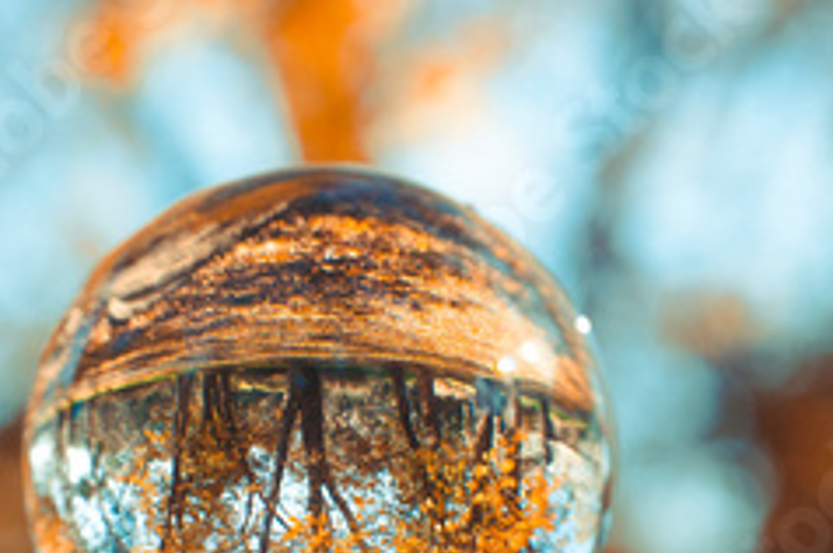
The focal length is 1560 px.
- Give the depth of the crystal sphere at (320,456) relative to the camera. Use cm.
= 20.7
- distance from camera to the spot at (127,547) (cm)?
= 21.5
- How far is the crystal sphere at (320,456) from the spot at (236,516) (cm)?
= 1.4
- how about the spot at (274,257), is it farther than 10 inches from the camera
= No
